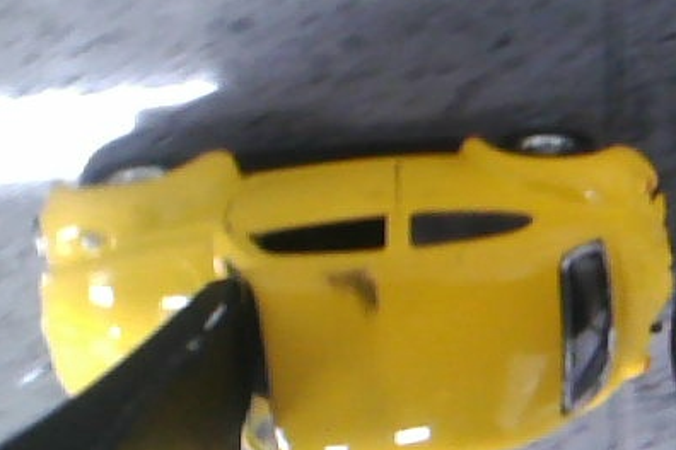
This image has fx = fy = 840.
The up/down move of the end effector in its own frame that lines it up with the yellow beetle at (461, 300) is 0.007 m up.
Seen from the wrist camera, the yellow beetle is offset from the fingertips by 0.002 m to the left.
